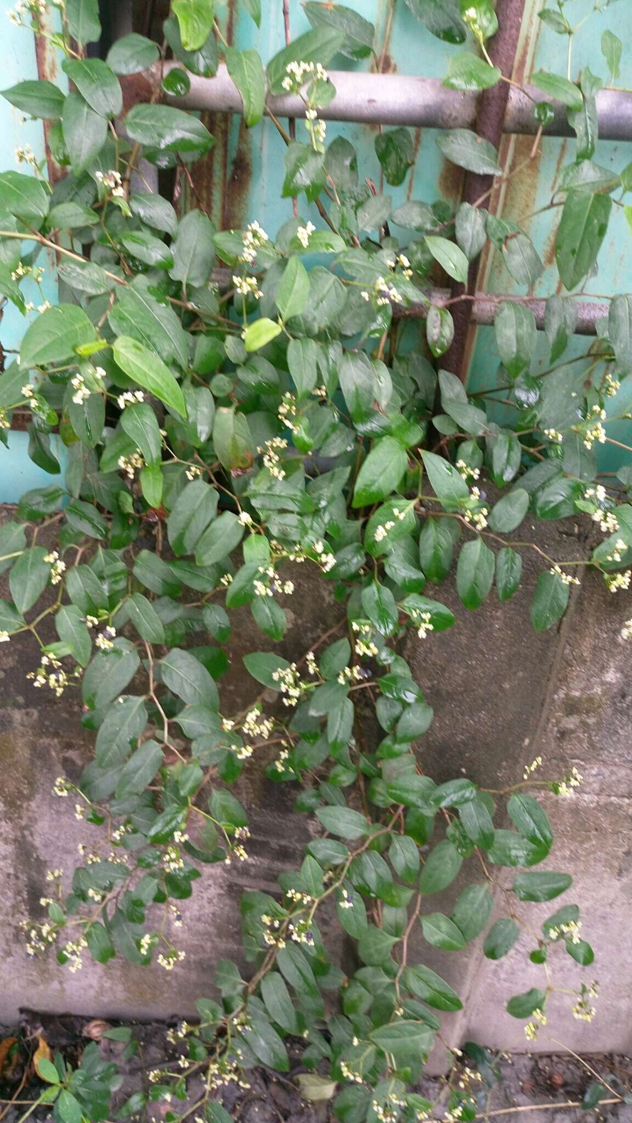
> In the real world, how wide is the metal pipe seen at column 491, row 307? (Unit: millimeters)
36
> will need to grip the green leaf seen at column 580, row 235, how wide is it
(Unit: millimeters)
41
> From where the camera stands, is the metal pipe seen at column 491, row 307 or the green leaf seen at column 580, row 235 closer?
green leaf
